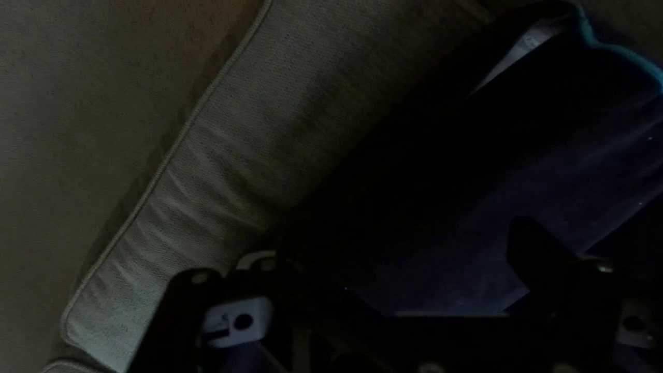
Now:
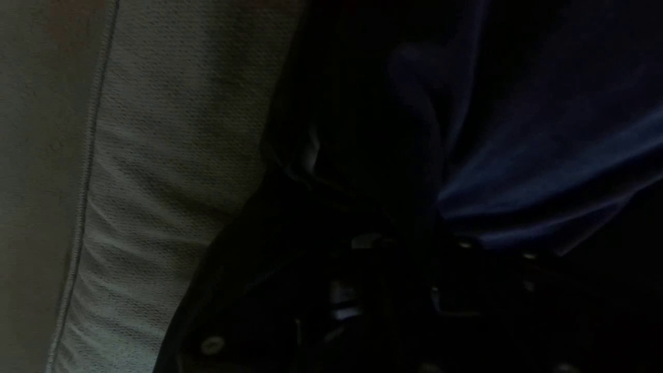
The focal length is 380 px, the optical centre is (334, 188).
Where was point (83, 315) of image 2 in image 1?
[130, 256]
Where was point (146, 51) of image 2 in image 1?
[259, 85]
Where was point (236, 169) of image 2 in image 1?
[293, 179]
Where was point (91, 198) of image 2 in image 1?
[172, 170]
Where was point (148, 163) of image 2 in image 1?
[231, 158]
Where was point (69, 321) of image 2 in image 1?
[113, 258]
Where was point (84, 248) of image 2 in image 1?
[147, 205]
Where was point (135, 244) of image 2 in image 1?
[198, 212]
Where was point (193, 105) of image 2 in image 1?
[278, 129]
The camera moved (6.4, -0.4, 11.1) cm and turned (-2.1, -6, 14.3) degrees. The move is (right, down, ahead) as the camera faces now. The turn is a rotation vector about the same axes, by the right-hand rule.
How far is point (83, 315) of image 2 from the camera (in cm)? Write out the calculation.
Same point in image 1: (130, 256)
Lens distortion: small
Without the rotation = (130, 256) rotated by (2.1, 6, -14.3) degrees = (199, 280)
Parallax in x = 199 - 83 = 116 px
Pixels from centre = 199 - 334 = -135 px
Depth = (focal length · move right - pixels from centre · move ahead) / parallax = (380 · 6.4 - (-135) · 11.1) / 116 = (2432 - (-1498.5)) / 116 = 3930.5 / 116 = 33.9 cm
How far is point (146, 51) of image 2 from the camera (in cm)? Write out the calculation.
Same point in image 1: (259, 85)
Lens distortion: small
Without the rotation = (259, 85) rotated by (2.1, 6, -14.3) degrees = (274, 89)
Parallax in x = 274 - 146 = 128 px
Pixels from centre = 274 - 334 = -60 px
Depth = (focal length · move right - pixels from centre · move ahead) / parallax = (380 · 6.4 - (-60) · 11.1) / 128 = (2432 - (-666)) / 128 = 3098 / 128 = 24.2 cm
